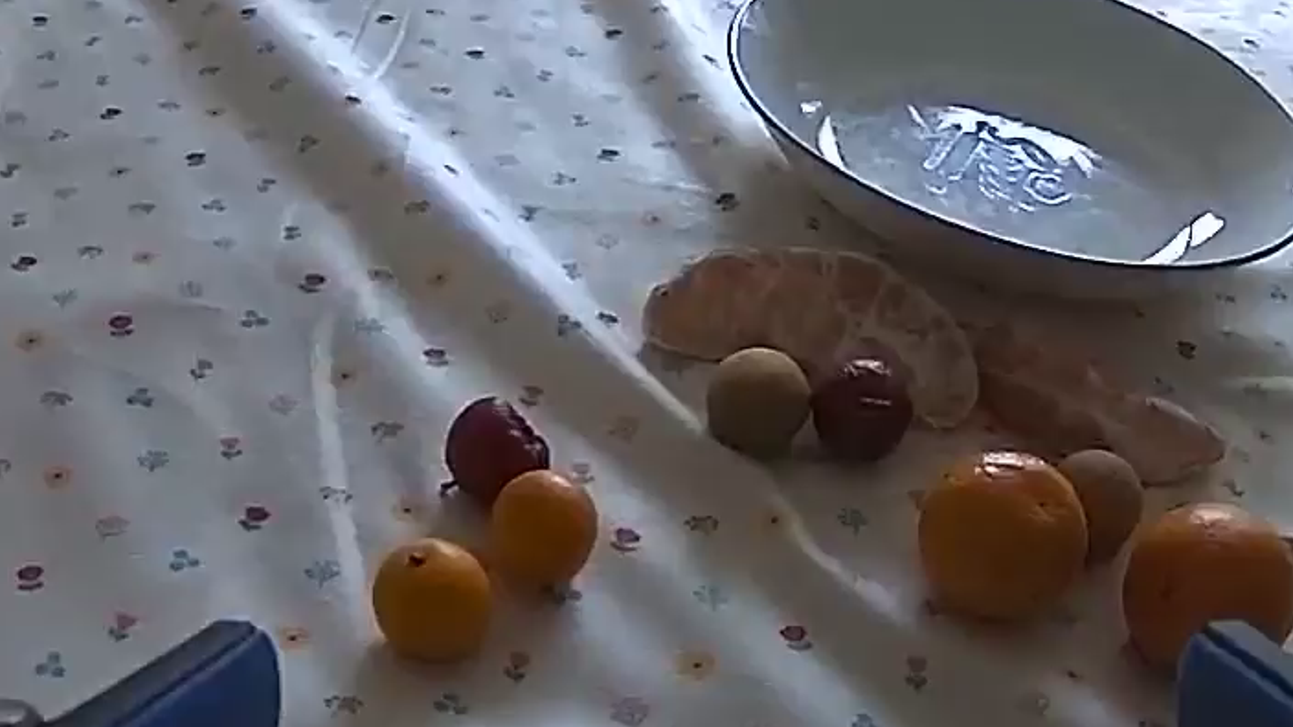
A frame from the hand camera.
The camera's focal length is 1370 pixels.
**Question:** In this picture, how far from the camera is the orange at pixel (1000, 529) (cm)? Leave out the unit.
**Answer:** 30.0

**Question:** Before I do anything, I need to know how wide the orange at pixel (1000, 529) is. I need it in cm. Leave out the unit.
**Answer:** 3.9

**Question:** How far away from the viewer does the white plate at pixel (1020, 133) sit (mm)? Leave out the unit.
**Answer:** 494

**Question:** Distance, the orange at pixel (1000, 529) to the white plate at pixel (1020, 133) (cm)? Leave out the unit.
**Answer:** 23.0

